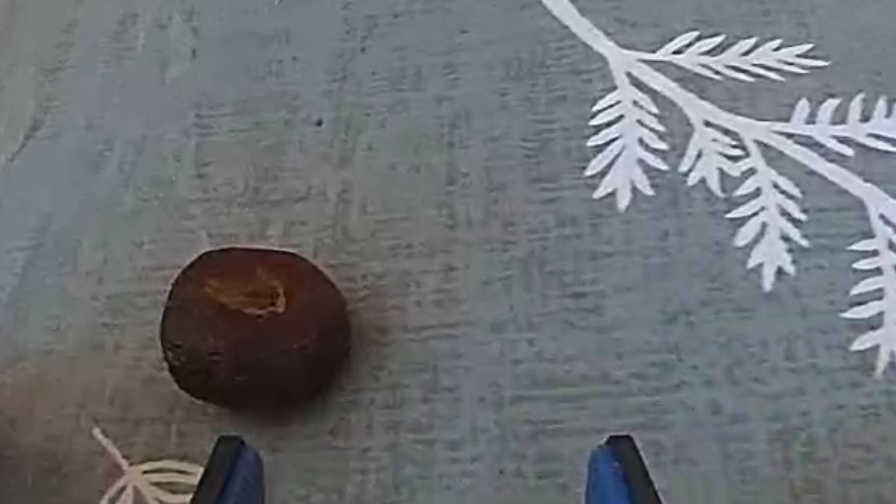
Operator: How wide is the dark brown wrinkled fruit at column 254, row 334, for grasping purposes?
1: 4 cm
2: 3 cm
Robot: 1
Operator: the depth at the dark brown wrinkled fruit at column 254, row 334?
1: 19 cm
2: 34 cm
Robot: 1
